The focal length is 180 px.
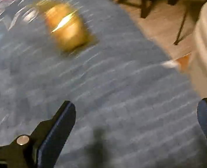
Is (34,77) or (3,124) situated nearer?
(3,124)

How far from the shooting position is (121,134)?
0.160 meters

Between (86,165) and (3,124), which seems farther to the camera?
(3,124)

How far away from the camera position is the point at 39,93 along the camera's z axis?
0.631 ft

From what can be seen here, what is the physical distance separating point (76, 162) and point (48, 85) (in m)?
0.091

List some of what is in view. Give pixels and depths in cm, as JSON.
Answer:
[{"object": "crumpled yellow wrapper", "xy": [67, 28], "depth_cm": 21.4}, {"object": "blue bedspread", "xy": [83, 97], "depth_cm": 18.4}]

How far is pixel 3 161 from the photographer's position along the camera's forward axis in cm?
6.8

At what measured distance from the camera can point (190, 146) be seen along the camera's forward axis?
0.151m

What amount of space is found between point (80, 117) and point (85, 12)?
0.181 metres

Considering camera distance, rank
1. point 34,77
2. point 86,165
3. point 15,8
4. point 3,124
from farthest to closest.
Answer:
1. point 15,8
2. point 34,77
3. point 3,124
4. point 86,165

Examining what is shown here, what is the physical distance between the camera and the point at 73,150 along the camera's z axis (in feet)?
0.509

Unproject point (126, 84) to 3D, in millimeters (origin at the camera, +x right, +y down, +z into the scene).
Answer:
(24, 0, 189)

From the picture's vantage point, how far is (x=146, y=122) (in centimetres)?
16.5

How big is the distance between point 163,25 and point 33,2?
911 mm

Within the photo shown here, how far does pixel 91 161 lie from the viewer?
0.490 feet

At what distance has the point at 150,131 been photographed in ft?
0.525

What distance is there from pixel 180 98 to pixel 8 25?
0.940 feet

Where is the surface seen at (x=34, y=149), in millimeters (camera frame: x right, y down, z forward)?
(-34, 31, 77)
